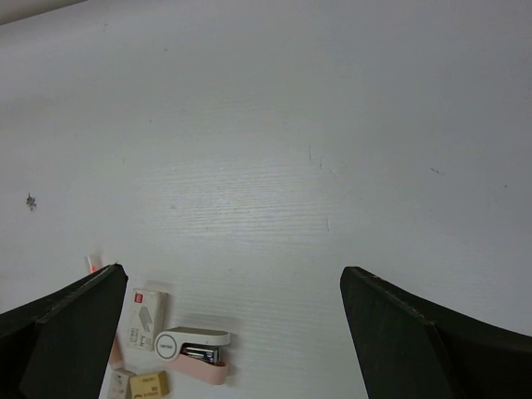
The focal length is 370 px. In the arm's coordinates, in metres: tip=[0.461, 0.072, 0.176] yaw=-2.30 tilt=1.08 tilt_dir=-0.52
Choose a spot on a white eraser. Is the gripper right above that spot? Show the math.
White eraser: at (117, 396)
Spot straight below the gripper: (307, 281)
Gap right in the image: about -0.182 m
Gap up in the image: about -0.107 m
Image right, in the arm's axes = (cos(yaw), sin(yaw)) = (cos(-2.30), sin(-2.30)) = (-0.666, -0.746)
Image up, in the arm's axes = (-sin(yaw), cos(yaw)) = (0.746, -0.666)
Move = gap right * image right + gap up * image up = -0.182 * (-0.666, -0.746) + (-0.107) * (0.746, -0.666) = (0.041, 0.207) m
New position = tip + move = (0.461, 0.072) + (0.041, 0.207) = (0.502, 0.279) m
Length of the move = sqrt(0.041^2 + 0.207^2) = 0.211 m
Lined up (within 0.02 m)? 0.211 >= 0.02, so no
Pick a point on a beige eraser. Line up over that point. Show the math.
Beige eraser: at (148, 385)
Spot straight below the gripper: (307, 281)
Gap right in the image: about -0.147 m
Gap up in the image: about -0.092 m
Image right, in the arm's axes = (cos(yaw), sin(yaw)) = (cos(-2.30), sin(-2.30)) = (-0.666, -0.746)
Image up, in the arm's axes = (-sin(yaw), cos(yaw)) = (0.746, -0.666)
Move = gap right * image right + gap up * image up = -0.147 * (-0.666, -0.746) + (-0.092) * (0.746, -0.666) = (0.029, 0.171) m
New position = tip + move = (0.461, 0.072) + (0.029, 0.171) = (0.490, 0.243) m
Length of the move = sqrt(0.029^2 + 0.171^2) = 0.173 m
Lined up to begin with (within 0.02 m)? 0.173 >= 0.02, so no
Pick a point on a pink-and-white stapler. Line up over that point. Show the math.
Pink-and-white stapler: at (192, 349)
Spot straight below the gripper: (307, 281)
Gap right in the image: about -0.097 m
Gap up in the image: about -0.056 m
Image right, in the arm's axes = (cos(yaw), sin(yaw)) = (cos(-2.30), sin(-2.30)) = (-0.666, -0.746)
Image up, in the arm's axes = (-sin(yaw), cos(yaw)) = (0.746, -0.666)
Move = gap right * image right + gap up * image up = -0.097 * (-0.666, -0.746) + (-0.056) * (0.746, -0.666) = (0.023, 0.110) m
New position = tip + move = (0.461, 0.072) + (0.023, 0.110) = (0.484, 0.182) m
Length of the move = sqrt(0.023^2 + 0.110^2) = 0.112 m
Lined up to begin with (within 0.02 m)? 0.112 >= 0.02, so no
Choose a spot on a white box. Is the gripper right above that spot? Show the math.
White box: at (143, 317)
Spot straight below the gripper: (307, 281)
Gap right in the image: about -0.152 m
Gap up in the image: about -0.031 m
Image right, in the arm's axes = (cos(yaw), sin(yaw)) = (cos(-2.30), sin(-2.30)) = (-0.666, -0.746)
Image up, in the arm's axes = (-sin(yaw), cos(yaw)) = (0.746, -0.666)
Move = gap right * image right + gap up * image up = -0.152 * (-0.666, -0.746) + (-0.031) * (0.746, -0.666) = (0.078, 0.134) m
New position = tip + move = (0.461, 0.072) + (0.078, 0.134) = (0.539, 0.206) m
Length of the move = sqrt(0.078^2 + 0.134^2) = 0.155 m
Lined up (within 0.02 m)? 0.155 >= 0.02, so no
